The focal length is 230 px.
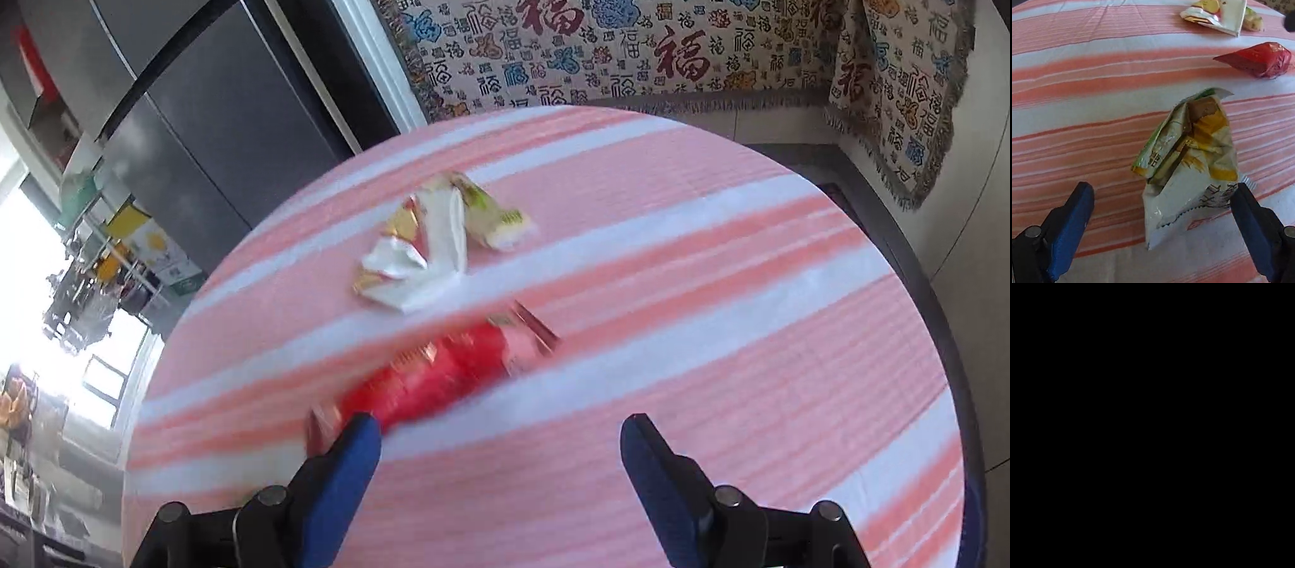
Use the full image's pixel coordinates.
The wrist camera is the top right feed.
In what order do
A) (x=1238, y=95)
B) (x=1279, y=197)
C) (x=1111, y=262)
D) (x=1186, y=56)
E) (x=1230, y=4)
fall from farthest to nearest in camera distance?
(x=1230, y=4), (x=1186, y=56), (x=1238, y=95), (x=1279, y=197), (x=1111, y=262)

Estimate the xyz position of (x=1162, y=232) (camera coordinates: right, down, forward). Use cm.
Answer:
(0.4, 4.3, 10.1)

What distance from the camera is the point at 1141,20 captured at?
0.232 metres

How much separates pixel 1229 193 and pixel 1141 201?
4.7 centimetres

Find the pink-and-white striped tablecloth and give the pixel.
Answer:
(1015, 123)

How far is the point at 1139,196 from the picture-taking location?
122 millimetres

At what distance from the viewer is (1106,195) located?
0.120m

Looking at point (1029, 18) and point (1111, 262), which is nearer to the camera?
point (1111, 262)

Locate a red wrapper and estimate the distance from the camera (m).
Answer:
(1263, 60), 0.176 m

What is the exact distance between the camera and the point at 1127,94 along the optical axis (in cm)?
16.5

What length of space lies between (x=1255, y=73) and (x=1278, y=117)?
0.049 m

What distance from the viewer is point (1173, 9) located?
0.263m

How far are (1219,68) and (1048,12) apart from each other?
0.219 meters

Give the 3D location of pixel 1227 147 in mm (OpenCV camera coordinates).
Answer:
(34, 3, 100)

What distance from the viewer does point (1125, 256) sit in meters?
0.103

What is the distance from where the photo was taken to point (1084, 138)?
0.139 metres

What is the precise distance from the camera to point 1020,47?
18.7cm

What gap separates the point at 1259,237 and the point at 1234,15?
0.258m

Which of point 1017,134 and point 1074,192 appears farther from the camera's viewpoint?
point 1017,134
